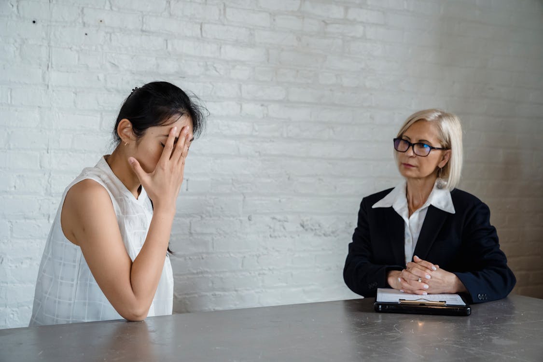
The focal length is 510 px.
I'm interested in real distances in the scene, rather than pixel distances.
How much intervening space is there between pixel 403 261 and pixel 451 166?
450 millimetres

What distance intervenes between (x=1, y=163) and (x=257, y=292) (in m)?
1.35

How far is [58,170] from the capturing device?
2.22m

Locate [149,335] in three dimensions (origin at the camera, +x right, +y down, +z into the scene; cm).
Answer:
(-28, 36, 118)

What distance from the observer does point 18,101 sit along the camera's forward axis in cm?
214

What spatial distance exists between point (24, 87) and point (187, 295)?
1199mm

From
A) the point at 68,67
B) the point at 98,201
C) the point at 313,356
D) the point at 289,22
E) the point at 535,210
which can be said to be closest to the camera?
the point at 313,356

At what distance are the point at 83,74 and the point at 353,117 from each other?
1395mm

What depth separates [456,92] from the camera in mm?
3006

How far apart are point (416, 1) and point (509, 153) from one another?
1080 mm

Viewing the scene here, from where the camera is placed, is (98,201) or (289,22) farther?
(289,22)

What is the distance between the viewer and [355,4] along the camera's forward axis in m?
2.76

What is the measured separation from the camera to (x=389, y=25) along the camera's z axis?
9.34 ft

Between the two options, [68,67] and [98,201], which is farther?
[68,67]

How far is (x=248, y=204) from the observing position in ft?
8.53

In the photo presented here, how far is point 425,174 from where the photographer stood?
210cm

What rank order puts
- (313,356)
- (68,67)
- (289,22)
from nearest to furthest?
(313,356) < (68,67) < (289,22)

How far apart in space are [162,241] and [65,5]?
136 centimetres

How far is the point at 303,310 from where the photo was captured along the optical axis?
1.44m

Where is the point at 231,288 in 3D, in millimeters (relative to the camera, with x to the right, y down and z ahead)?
(-203, 548, 2588)

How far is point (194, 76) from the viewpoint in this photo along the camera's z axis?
8.04ft

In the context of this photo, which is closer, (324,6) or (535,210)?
(324,6)

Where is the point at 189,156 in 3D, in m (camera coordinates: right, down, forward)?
(-0.40, -0.12, 2.46)
